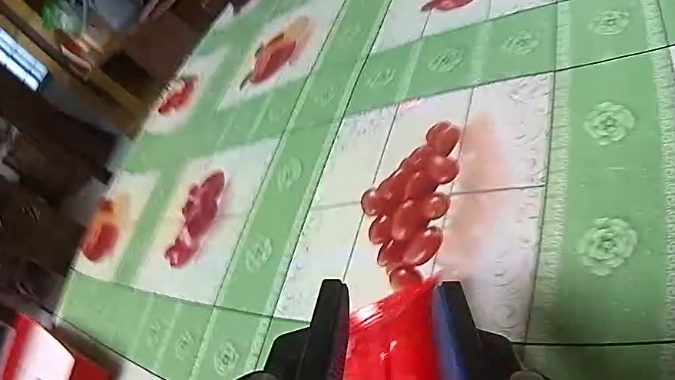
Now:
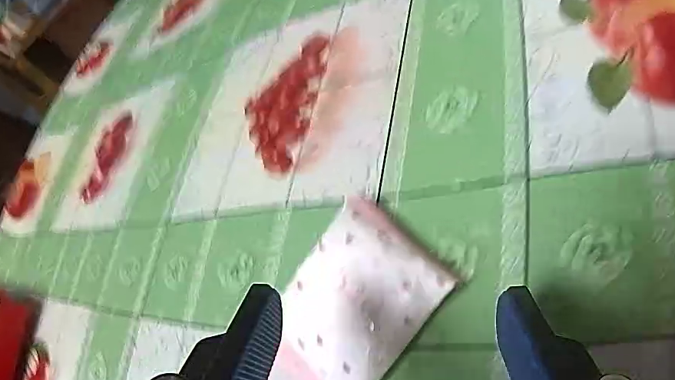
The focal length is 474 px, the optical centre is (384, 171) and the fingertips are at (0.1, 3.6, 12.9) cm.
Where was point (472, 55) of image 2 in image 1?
[628, 177]
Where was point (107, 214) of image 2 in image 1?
[197, 285]
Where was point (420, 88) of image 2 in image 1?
[570, 213]
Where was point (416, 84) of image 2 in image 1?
[565, 207]
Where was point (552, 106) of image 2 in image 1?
out of view
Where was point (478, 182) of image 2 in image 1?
[636, 340]
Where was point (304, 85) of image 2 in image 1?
[432, 185]
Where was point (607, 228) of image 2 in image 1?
out of view
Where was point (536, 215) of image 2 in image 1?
out of view
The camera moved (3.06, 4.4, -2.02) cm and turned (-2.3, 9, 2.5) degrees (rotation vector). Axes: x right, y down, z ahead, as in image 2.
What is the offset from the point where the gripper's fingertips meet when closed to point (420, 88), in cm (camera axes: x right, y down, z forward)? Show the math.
Match in image 1: (570, 213)
Lens distortion: small
Without the rotation = (570, 213) rotated by (2.3, -9, -2.5) degrees = (489, 186)
Parallax in y = 186 − 88 = 98 px
Pixels from centre = 186 − 171 = 15 px
Depth = (focal length × move down − pixels from centre × move ahead) / parallax = (474 × 4.4 − 15 × (-2.02)) / 98 = (2085.6 − (-30.3)) / 98 = 2115.9 / 98 = 21.6 cm
Right of the camera = (x − centre x) × depth / focal length = (420 − 384) × 21.6 / 474 = 1.6 cm
Down from the camera = (y − centre y) × depth / focal length = (88 − 171) × 21.6 / 474 = -3.8 cm
Offset = (right, down, depth) − fingertips = (1.6, -3.8, 21.6) − (0.1, 3.6, 12.9) = (1.5, -7.4, 8.7) cm
If I closed now, would that point be between the fingertips? no
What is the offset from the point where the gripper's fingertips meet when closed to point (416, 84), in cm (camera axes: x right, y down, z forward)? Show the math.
Match in image 1: (565, 207)
Lens distortion: small
Without the rotation = (565, 207) rotated by (2.3, -9, -2.5) degrees = (485, 181)
Parallax in y = 181 − 84 = 97 px
Pixels from centre = 181 − 171 = 10 px
Depth = (focal length × move down − pixels from centre × move ahead) / parallax = (474 × 4.4 − 10 × (-2.02)) / 97 = (2085.6 − (-20.2)) / 97 = 2105.8 / 97 = 21.7 cm
Right of the camera = (x − centre x) × depth / focal length = (416 − 384) × 21.7 / 474 = 1.5 cm
Down from the camera = (y − centre y) × depth / focal length = (84 − 171) × 21.7 / 474 = -4.0 cm
Offset = (right, down, depth) − fingertips = (1.5, -4.0, 21.7) − (0.1, 3.6, 12.9) = (1.4, -7.6, 8.8) cm
If I closed now, would that point be between the fingertips? no
